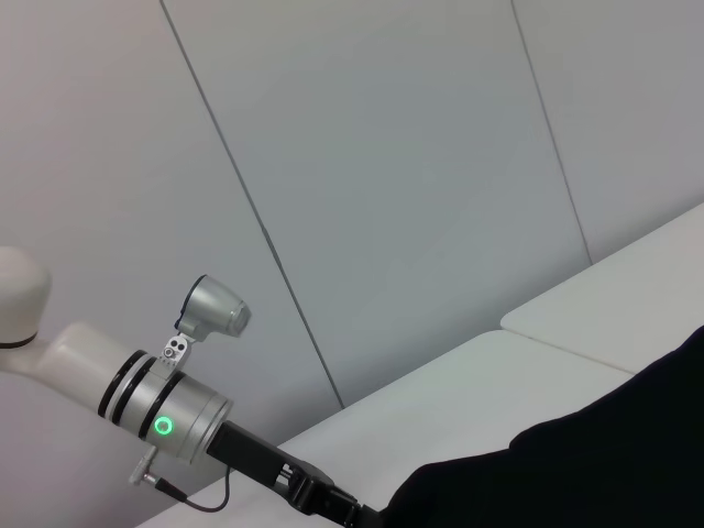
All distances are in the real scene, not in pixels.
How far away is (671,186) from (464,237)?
313mm

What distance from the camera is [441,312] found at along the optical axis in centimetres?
84.8

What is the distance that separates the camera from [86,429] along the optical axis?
726mm

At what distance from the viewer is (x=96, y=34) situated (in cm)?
67.1

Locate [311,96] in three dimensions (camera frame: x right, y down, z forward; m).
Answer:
(-0.053, -0.190, 0.747)

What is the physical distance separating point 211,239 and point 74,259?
0.141 meters

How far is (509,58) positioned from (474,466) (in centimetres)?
49.6

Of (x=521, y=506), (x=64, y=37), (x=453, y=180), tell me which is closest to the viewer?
(x=521, y=506)

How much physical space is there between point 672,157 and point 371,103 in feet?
1.424

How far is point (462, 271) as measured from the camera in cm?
84.6

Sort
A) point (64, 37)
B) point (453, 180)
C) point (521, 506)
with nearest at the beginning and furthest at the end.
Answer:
point (521, 506) < point (64, 37) < point (453, 180)

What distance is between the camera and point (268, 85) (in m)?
0.731

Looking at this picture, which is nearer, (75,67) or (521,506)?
(521,506)

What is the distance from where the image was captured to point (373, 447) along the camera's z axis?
2.169 ft

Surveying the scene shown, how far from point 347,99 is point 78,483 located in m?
0.517

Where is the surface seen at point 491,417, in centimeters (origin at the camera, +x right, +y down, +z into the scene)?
(12.4, 14.2, 62.6)

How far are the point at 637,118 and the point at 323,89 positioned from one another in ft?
1.388

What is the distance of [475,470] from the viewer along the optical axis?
0.550 metres

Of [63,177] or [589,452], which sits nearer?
[589,452]

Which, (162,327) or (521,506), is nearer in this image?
(521,506)

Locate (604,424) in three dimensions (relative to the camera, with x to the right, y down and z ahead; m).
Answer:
(0.199, 0.128, 0.544)

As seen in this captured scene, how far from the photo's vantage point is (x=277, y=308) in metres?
0.781

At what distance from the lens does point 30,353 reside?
471mm
